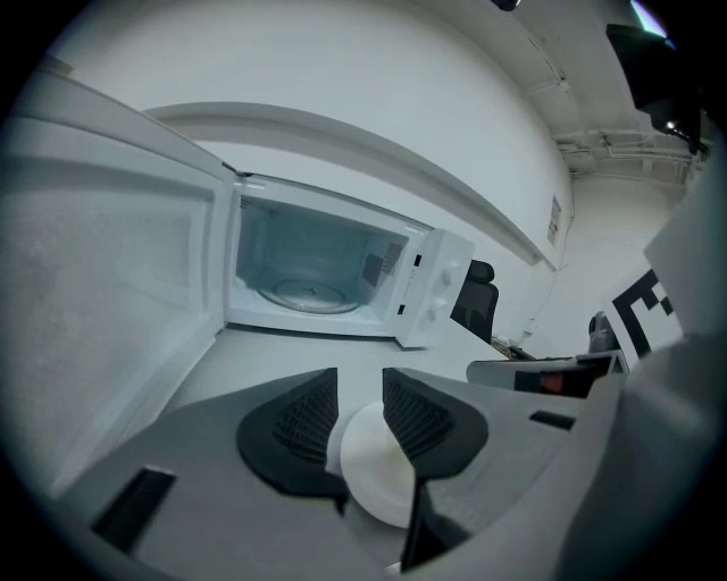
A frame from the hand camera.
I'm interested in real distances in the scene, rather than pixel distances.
A straight line from the spot at pixel (449, 204) to the spot at pixel (289, 364) would be 1.252 m long.
Depth-wise, of the spot at pixel (240, 312) and the spot at pixel (449, 204), the nearer is the spot at pixel (240, 312).
The spot at pixel (289, 364) lies at roughly 0.233 m from the camera.
